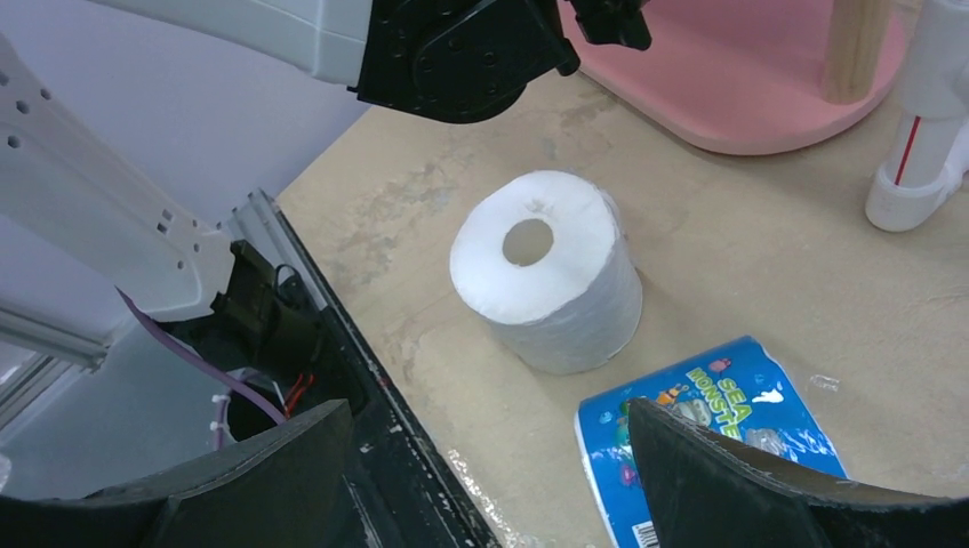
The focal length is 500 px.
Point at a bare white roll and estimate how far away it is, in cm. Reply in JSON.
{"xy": [543, 271], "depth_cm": 30.5}
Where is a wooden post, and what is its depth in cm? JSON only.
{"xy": [846, 33], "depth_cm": 32.0}
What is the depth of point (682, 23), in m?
0.474
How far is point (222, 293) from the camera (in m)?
0.360
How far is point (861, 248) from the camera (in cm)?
32.9
